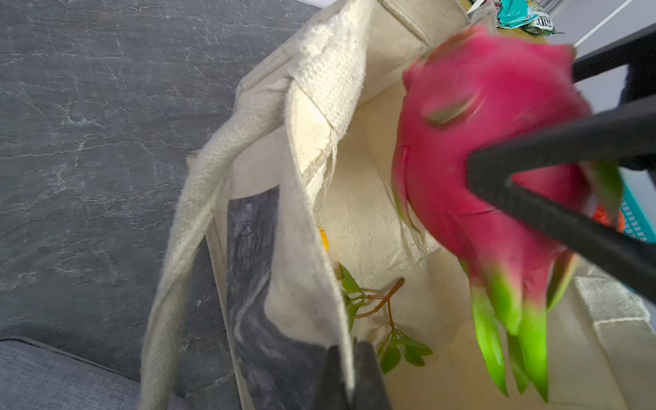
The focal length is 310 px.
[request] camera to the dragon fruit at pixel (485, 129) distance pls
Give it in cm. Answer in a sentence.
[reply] Seen from the camera, the dragon fruit at pixel (485, 129) lies at a depth of 11.3 centimetres.
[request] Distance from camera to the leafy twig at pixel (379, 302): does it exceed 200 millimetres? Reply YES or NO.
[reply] YES
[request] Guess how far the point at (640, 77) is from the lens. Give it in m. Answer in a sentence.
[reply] Measured from the camera, the point at (640, 77) is 0.135 metres away.
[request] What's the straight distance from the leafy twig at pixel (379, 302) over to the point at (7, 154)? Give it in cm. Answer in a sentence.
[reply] The point at (7, 154) lies at a distance from the leafy twig at pixel (379, 302) of about 38.1 centimetres.
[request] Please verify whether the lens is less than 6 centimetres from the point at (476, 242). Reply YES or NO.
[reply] NO
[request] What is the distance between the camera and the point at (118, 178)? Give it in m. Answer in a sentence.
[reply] The distance from the camera to the point at (118, 178) is 0.331 metres.
